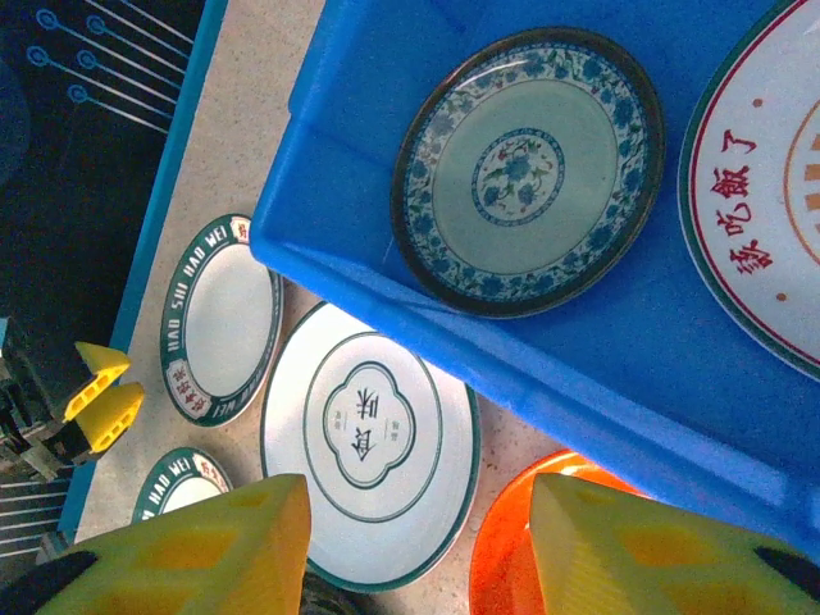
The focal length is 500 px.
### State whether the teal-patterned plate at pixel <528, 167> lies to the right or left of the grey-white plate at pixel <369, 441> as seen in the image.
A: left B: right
B

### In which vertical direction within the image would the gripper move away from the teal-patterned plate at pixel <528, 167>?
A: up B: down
B

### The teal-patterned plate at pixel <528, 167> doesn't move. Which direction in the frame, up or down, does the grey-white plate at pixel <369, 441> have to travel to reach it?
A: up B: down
A

